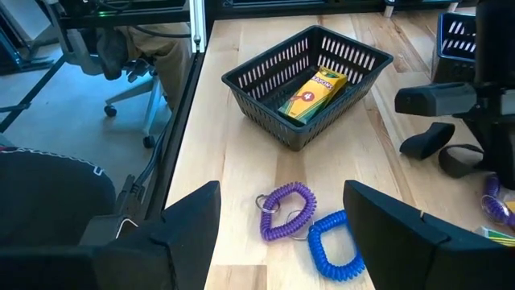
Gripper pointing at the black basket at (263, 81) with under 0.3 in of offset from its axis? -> No
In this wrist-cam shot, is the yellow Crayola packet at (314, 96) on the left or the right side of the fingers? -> Right
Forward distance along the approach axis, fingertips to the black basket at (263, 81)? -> Around 22.1 cm
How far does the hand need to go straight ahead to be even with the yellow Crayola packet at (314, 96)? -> Around 20.4 cm
